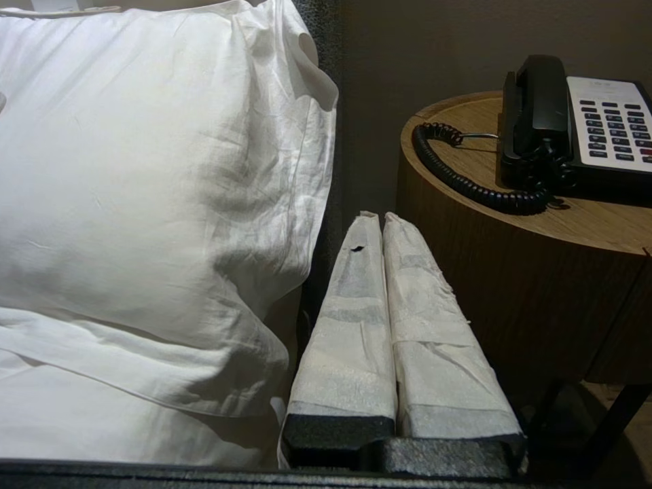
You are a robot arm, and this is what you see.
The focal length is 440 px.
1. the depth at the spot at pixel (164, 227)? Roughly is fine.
About 31 centimeters.
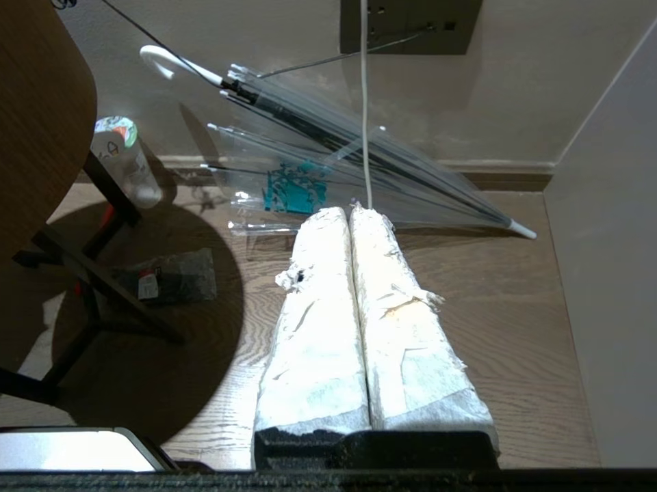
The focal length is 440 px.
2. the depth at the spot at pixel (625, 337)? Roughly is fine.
About 60 centimeters.
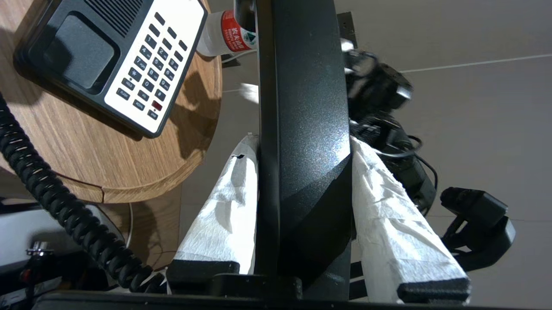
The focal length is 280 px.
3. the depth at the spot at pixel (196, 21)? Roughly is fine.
About 40 centimeters.
